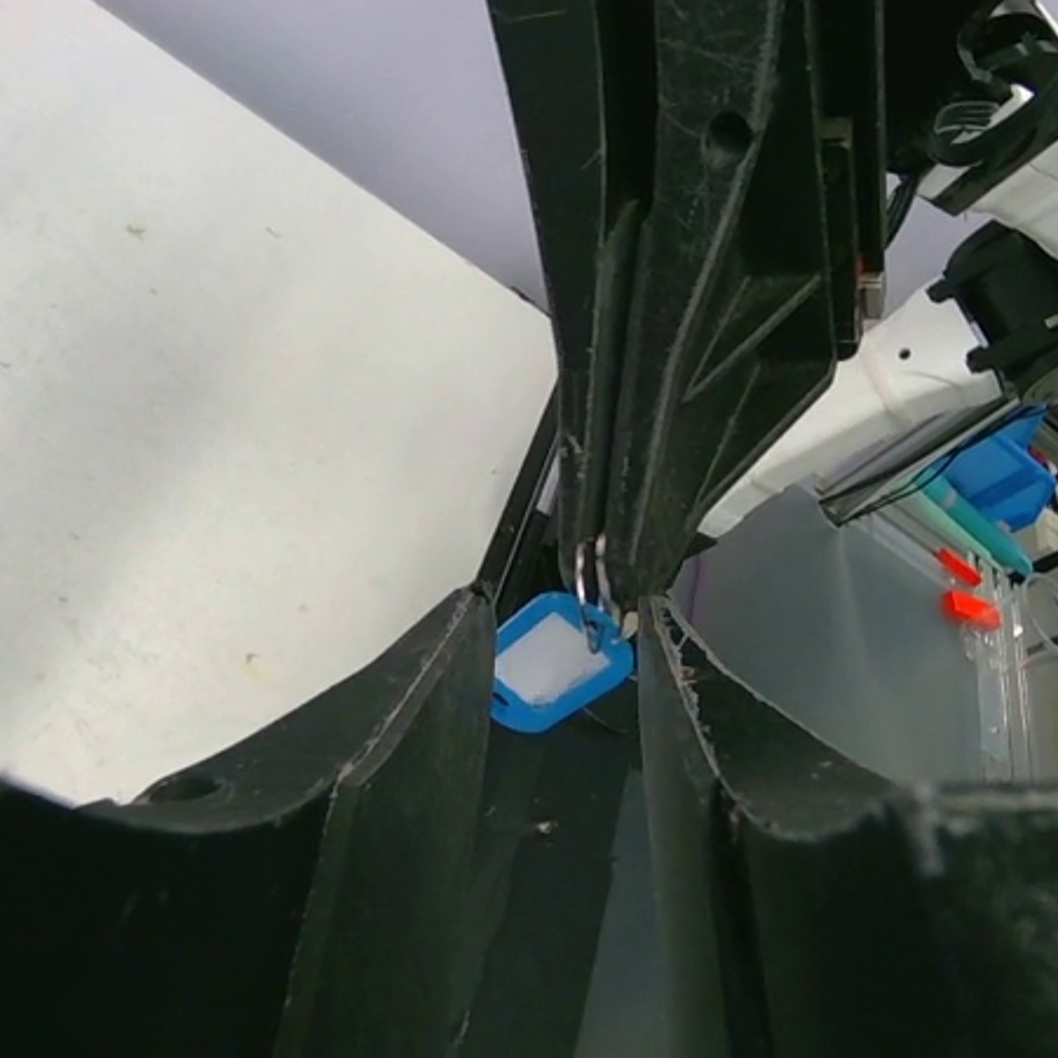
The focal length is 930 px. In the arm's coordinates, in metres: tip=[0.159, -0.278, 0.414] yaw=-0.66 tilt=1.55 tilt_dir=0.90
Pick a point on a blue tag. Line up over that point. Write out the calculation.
Blue tag: at (552, 676)
Spot straight below the gripper: (101, 985)
Gap right in the picture ≈ 0.012 m
Gap up in the picture ≈ 0.001 m
Picture right, in the arm's axes = (cos(yaw), sin(yaw)) = (cos(-0.66), sin(-0.66)) = (0.790, -0.613)
Picture up, in the arm's axes = (-sin(yaw), cos(yaw)) = (0.613, 0.790)
Move = gap right * picture right + gap up * picture up = 0.012 * (0.790, -0.613) + 0.001 * (0.613, 0.790) = (0.010, -0.007) m
Goal = tip + move = (0.159, -0.278) + (0.010, -0.007) = (0.169, -0.285) m
Length of the move = sqrt(0.010^2 + (-0.007)^2) = 0.012 m
Lined up before moving (within 0.02 m)? 0.012 < 0.02, so yes
